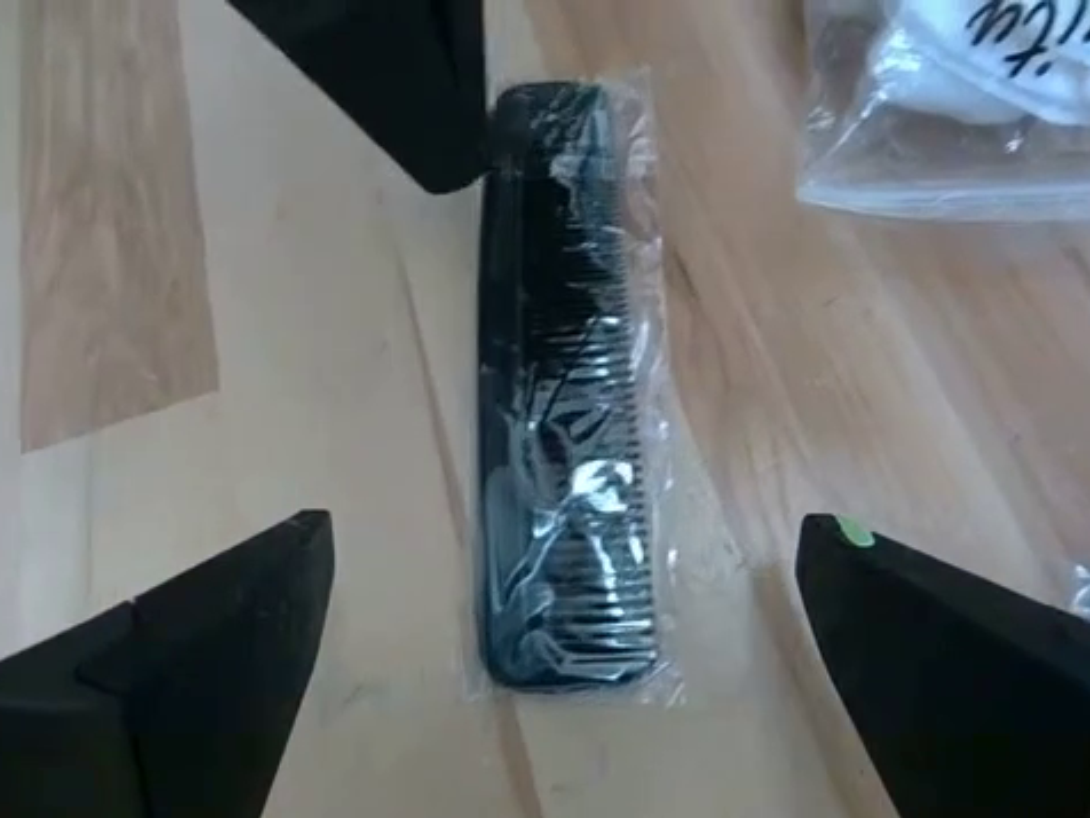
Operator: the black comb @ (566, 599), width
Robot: Approx. 2.9 cm
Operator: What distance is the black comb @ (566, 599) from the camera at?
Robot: Approx. 12.7 cm
